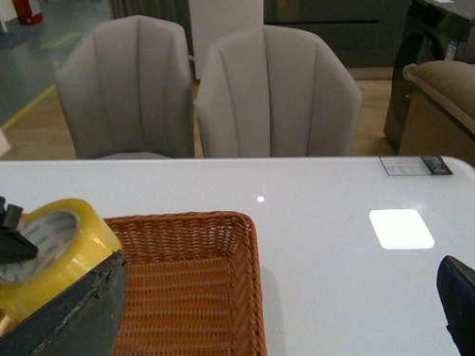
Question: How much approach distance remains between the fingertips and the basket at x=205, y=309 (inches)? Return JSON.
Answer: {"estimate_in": 9.8}

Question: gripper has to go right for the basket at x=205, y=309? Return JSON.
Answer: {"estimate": false}

